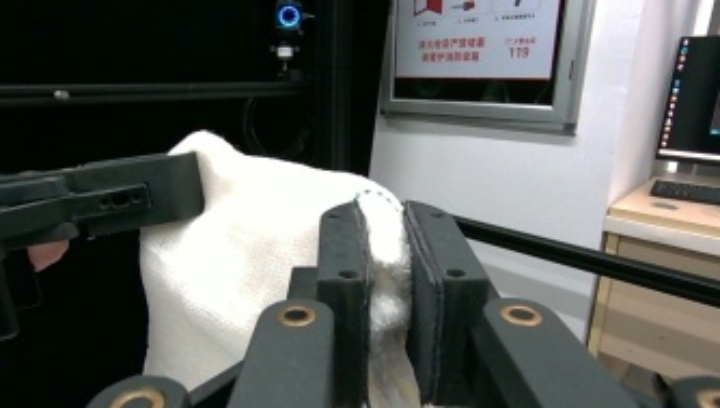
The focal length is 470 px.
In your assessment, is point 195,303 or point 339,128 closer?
point 195,303

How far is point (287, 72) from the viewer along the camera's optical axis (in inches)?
53.33

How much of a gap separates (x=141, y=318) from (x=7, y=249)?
141.7 centimetres

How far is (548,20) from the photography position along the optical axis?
1.196 meters

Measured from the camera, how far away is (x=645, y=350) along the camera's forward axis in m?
1.242

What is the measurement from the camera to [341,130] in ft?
4.542

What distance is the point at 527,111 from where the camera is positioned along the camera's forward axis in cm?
126.5

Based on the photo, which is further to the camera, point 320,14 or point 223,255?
point 320,14

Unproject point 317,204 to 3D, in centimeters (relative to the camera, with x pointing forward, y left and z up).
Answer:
(14.0, 1.3, 0.0)

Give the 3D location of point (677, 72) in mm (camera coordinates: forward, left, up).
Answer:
(1402, -926, 384)

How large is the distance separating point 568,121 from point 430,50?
0.458 metres

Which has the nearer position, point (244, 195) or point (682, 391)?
point (682, 391)

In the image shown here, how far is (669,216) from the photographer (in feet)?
3.733

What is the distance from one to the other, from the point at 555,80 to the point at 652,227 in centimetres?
42.7

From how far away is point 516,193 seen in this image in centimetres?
134.7

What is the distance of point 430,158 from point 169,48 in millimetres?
822

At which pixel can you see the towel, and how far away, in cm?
(242, 245), 15.9 cm

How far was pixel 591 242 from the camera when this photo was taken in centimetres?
124.0
